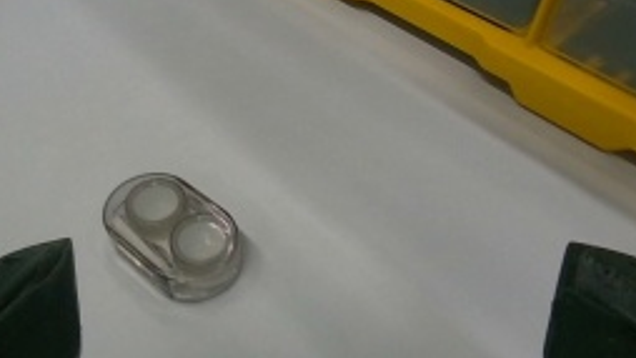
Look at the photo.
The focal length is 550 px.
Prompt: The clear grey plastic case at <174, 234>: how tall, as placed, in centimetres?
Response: 1.9 centimetres

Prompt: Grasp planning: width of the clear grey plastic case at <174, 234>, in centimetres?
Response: 4.0 centimetres

